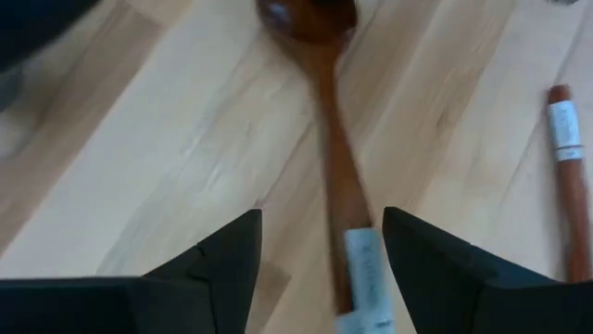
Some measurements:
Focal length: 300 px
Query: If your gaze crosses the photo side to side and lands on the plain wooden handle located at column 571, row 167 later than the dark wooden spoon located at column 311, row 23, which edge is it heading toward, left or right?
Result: Right
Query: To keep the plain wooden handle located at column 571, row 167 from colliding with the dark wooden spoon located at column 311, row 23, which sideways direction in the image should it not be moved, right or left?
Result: Left
